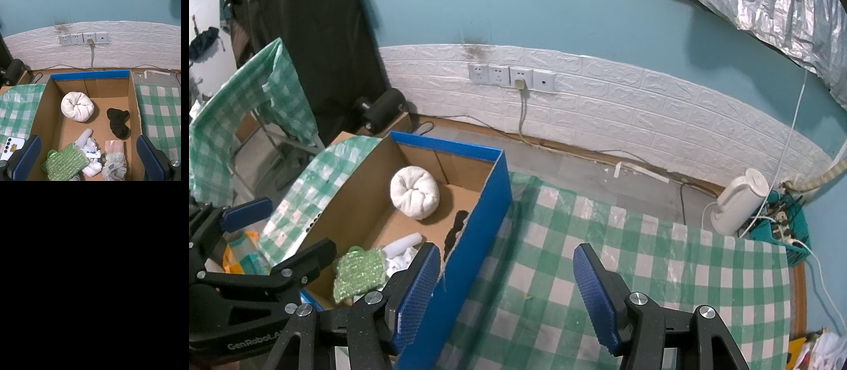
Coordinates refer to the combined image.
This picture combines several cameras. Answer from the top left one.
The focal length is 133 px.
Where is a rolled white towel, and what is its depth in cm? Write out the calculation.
Pixel: (77, 106)
Opposite edges: (65, 95), (88, 118)
Size in the image = sqrt((88 - 65)**2 + (118 - 95)**2) = 33 px
Real size ~ 8.8 cm
Distance = focal length * real size / size in the image = 133 * 8.8 / 33 = 35.5 cm
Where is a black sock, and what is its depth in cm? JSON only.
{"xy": [118, 123], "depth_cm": 32.1}
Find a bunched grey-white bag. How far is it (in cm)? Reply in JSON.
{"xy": [115, 166], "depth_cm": 25.2}
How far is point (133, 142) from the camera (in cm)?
28.4
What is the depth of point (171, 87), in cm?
39.1
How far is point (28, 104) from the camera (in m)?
0.456
